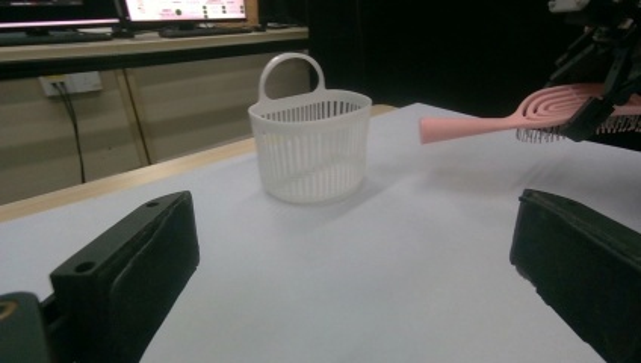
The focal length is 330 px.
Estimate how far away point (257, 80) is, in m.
1.583
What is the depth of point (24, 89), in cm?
107.3
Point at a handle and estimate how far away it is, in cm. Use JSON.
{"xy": [287, 56], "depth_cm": 35.2}
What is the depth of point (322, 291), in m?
0.245
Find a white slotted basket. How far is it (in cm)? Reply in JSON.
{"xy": [310, 126], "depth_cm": 29.9}
